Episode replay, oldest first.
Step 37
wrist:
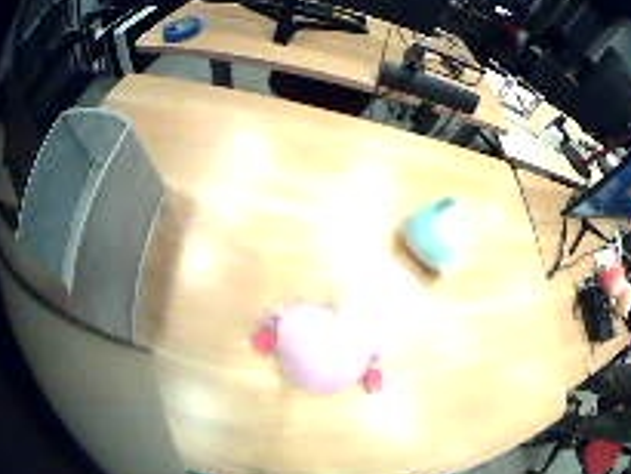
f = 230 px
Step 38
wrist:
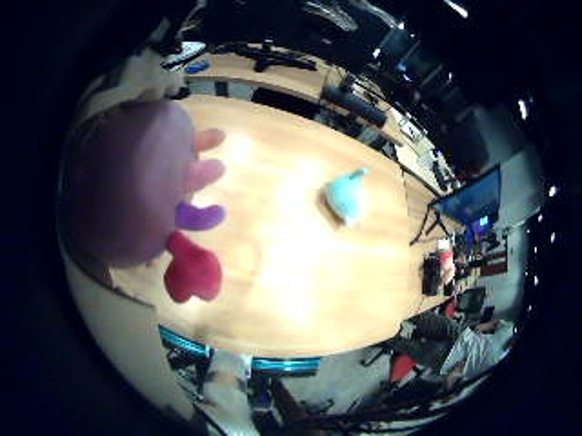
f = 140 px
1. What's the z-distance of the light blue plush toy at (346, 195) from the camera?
Roughly 30.7 centimeters.
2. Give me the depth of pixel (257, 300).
That's 25.3 centimeters.
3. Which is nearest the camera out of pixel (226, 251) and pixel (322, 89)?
Pixel (226, 251) is closer to the camera.
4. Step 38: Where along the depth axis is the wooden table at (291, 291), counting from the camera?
It's about 28.2 centimeters away.
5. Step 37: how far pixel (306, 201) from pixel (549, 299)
It's about 61.0 centimeters.
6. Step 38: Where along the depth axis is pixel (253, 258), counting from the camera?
I'd estimate 28.2 centimeters.
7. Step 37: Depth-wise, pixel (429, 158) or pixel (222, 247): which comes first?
Pixel (222, 247) is in front.
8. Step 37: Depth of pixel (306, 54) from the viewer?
I'd say 49.8 centimeters.
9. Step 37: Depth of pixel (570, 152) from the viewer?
That's 61.5 centimeters.
